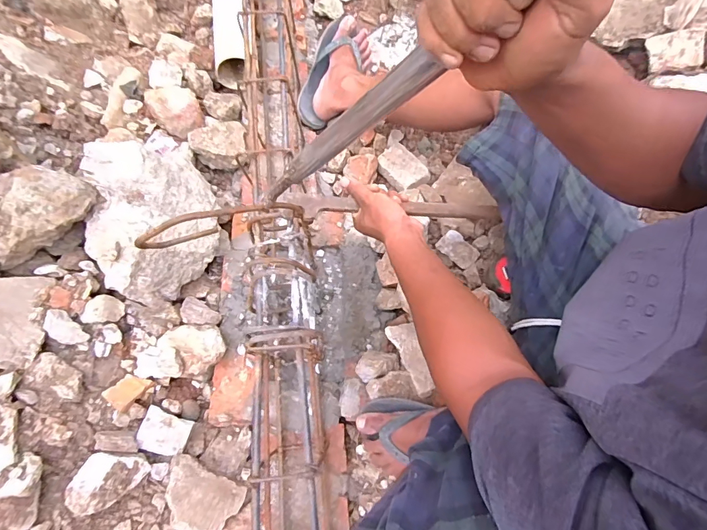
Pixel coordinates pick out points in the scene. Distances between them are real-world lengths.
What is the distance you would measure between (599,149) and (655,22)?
1.615 ft

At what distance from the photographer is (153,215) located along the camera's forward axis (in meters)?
0.645

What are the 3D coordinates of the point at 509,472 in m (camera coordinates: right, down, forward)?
(0.102, 0.137, 0.257)

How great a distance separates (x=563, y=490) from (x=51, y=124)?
0.902 metres

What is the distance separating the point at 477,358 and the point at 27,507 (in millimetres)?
617

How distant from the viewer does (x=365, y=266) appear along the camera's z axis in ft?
2.468

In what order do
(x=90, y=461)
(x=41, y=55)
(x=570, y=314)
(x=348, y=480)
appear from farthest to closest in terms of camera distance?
1. (x=41, y=55)
2. (x=348, y=480)
3. (x=90, y=461)
4. (x=570, y=314)

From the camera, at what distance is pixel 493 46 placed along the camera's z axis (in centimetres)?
23.7

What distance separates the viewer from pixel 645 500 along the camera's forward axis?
0.184 meters

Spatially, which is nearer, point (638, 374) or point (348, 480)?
point (638, 374)

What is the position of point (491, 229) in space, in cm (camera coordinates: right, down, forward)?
(25.3, -6.5, 71.7)

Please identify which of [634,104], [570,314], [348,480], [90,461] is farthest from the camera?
[348,480]

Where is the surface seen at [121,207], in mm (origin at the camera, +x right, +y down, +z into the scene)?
(-375, -93, 633)

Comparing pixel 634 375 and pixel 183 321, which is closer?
pixel 634 375

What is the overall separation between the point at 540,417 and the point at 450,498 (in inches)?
3.68

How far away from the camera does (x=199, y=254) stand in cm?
69.7

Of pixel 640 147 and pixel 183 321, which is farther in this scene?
pixel 183 321

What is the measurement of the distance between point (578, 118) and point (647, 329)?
166 mm

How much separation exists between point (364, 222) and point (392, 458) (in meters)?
0.365

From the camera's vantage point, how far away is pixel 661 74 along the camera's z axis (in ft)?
2.016

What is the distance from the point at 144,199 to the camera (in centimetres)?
64.2

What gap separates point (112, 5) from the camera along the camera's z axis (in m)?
0.846

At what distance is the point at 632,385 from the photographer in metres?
0.239
